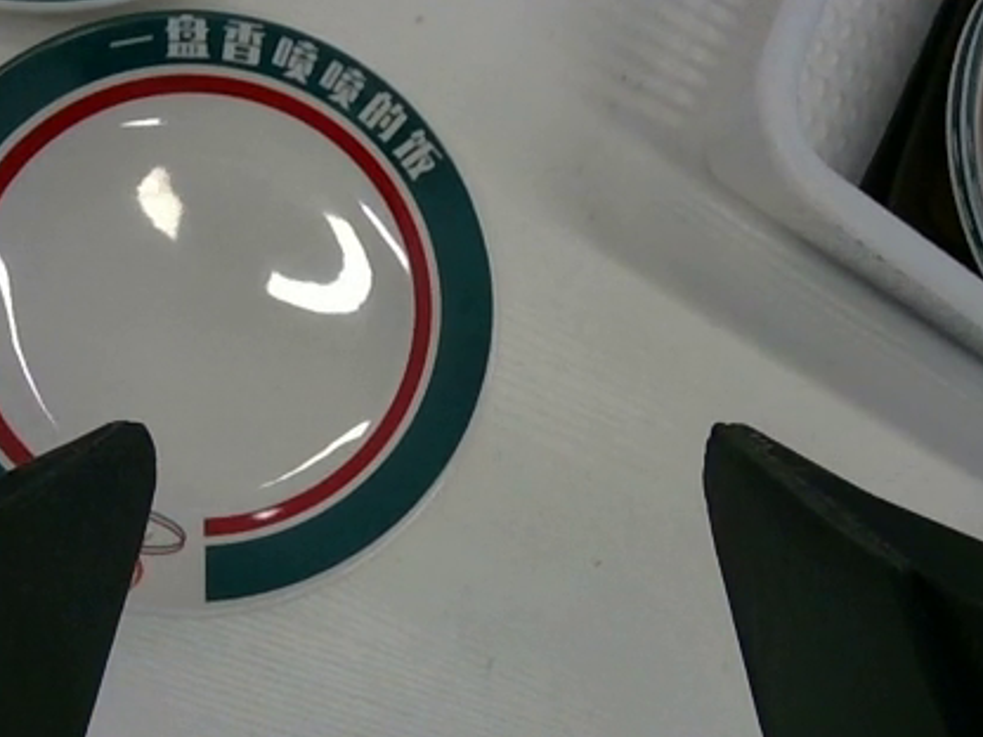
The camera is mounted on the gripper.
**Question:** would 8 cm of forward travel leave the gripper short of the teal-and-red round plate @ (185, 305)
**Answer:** yes

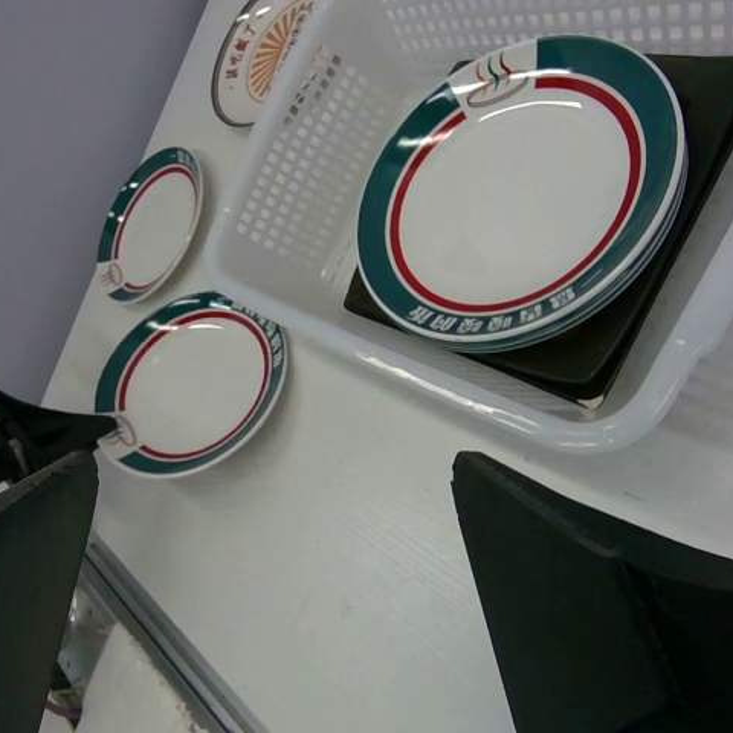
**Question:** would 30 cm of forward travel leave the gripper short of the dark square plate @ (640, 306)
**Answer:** no

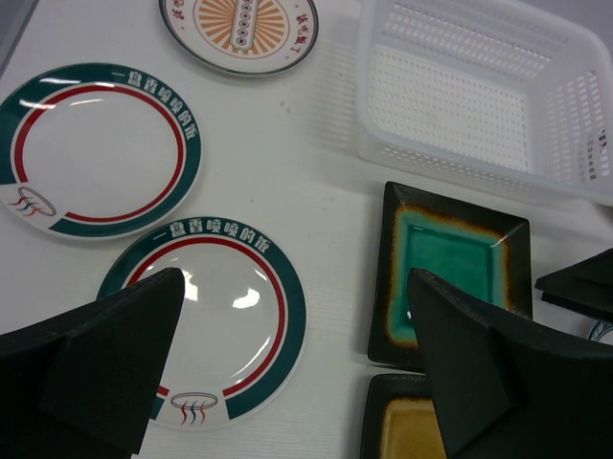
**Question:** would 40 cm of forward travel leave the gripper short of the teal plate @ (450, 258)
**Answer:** no

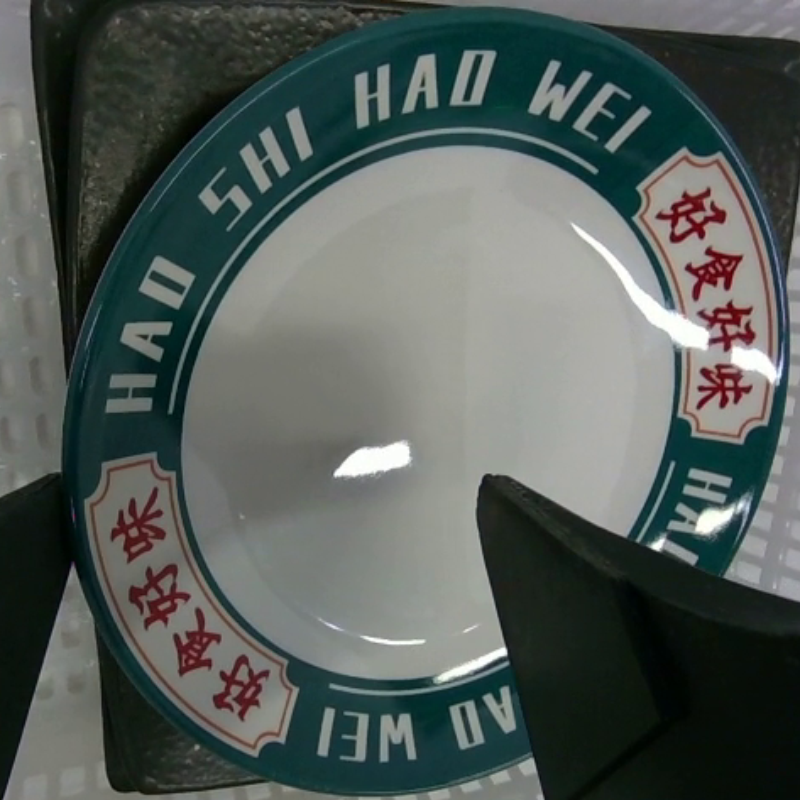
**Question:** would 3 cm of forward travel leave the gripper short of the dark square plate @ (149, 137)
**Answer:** yes

